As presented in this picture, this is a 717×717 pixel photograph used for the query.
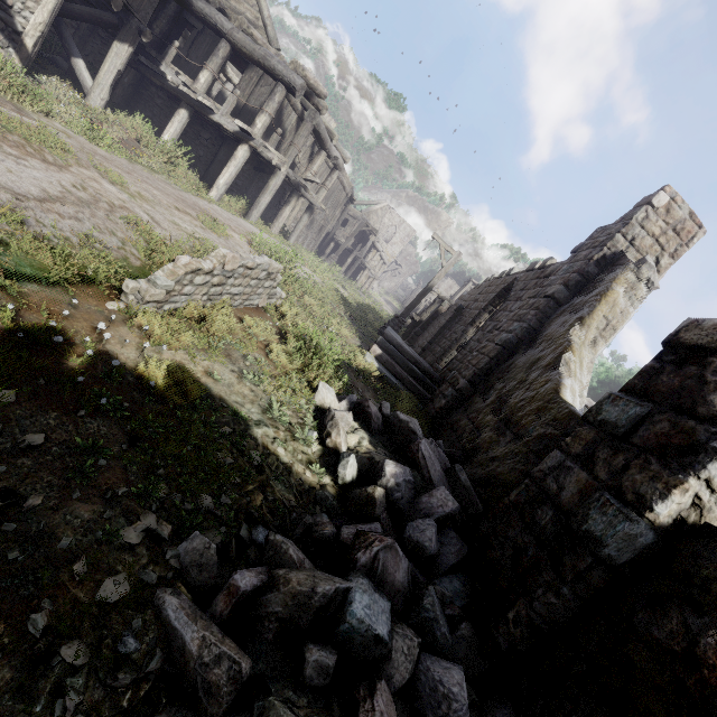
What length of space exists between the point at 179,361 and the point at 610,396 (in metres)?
4.53

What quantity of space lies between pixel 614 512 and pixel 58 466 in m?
4.00

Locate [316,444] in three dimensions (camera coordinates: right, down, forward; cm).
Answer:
(-52, 106, 442)

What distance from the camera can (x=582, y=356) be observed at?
245 inches

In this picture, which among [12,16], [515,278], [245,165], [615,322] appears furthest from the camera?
[245,165]

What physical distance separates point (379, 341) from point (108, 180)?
7.10 meters

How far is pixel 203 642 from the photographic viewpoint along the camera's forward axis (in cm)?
193

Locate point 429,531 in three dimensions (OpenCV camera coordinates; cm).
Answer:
(72, 175, 362)

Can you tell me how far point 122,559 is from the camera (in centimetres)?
215

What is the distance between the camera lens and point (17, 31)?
7.79 m

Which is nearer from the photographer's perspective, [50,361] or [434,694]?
[434,694]

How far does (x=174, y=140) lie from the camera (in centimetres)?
1218

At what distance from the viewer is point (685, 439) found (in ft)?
9.16

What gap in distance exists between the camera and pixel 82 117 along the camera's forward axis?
26.9 feet

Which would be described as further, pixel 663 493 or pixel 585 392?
pixel 585 392

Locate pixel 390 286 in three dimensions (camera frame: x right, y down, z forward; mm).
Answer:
(7036, -15923, 79000)

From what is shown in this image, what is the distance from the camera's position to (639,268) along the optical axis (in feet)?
21.9

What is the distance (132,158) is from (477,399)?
10.4m

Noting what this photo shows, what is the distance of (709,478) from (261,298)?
641 centimetres

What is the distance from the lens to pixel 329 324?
952 centimetres

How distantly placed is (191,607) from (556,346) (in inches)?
258

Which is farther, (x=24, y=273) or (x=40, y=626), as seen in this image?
(x=24, y=273)

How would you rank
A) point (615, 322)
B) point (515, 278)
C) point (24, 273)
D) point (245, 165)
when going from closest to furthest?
point (24, 273), point (615, 322), point (515, 278), point (245, 165)
